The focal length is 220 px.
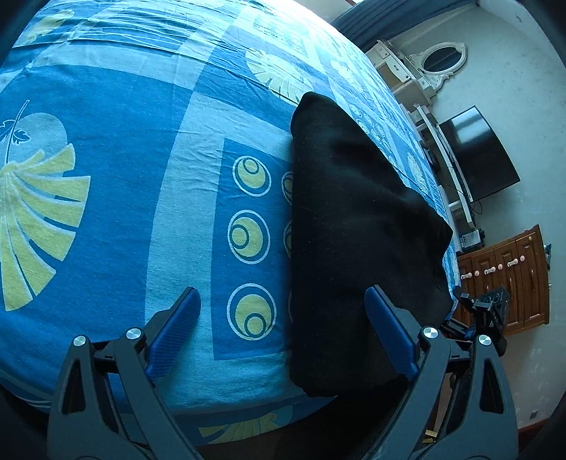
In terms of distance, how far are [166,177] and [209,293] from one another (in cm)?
7.6

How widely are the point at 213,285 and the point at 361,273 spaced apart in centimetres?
9.1

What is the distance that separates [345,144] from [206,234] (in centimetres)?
13.8

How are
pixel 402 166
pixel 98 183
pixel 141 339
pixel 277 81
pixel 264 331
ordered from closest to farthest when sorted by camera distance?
pixel 141 339 → pixel 98 183 → pixel 264 331 → pixel 277 81 → pixel 402 166

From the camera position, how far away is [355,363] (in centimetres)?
10.6

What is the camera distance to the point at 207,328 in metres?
0.108

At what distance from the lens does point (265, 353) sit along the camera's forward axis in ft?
0.401

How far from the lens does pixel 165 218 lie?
0.113 metres

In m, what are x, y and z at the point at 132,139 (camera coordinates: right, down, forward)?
(-0.100, -0.059, 0.110)

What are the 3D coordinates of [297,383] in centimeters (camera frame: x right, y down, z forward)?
(0.9, 9.4, 10.7)

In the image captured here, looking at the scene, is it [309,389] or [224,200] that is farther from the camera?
[224,200]

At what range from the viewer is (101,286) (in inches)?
3.13

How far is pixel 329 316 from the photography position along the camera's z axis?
11.6 cm

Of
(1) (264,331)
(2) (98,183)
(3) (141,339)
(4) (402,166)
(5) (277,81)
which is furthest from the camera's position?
(4) (402,166)

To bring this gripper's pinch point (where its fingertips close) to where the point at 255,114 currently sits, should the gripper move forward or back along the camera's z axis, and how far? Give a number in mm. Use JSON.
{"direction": "forward", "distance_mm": 58}

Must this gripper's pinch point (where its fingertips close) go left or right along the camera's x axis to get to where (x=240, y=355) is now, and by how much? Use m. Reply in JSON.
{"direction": "left", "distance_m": 0.025}

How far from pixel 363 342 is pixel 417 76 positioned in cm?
287.5

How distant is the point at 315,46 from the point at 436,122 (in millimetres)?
2017

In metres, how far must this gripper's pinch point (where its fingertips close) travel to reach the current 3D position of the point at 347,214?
0.064

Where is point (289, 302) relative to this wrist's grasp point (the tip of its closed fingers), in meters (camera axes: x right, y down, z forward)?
(0.005, 0.017, 0.016)

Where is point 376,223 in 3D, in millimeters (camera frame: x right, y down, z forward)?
(71, -4, 156)

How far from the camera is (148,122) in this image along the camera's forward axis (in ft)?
0.393

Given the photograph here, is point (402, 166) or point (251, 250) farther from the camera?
point (402, 166)

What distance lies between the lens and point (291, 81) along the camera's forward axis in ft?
0.845

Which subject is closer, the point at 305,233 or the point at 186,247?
the point at 186,247

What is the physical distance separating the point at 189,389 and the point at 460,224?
73.42 inches

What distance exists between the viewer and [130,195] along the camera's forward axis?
0.336 feet
